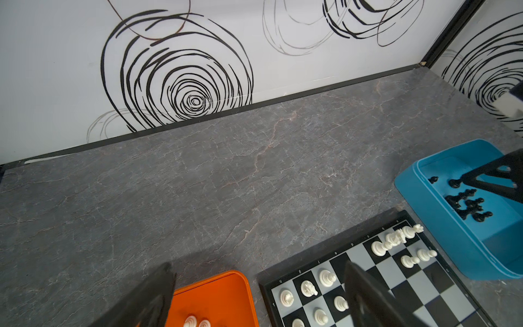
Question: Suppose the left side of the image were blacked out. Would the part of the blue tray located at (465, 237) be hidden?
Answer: no

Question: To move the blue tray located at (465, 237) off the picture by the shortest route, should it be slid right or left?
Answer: right

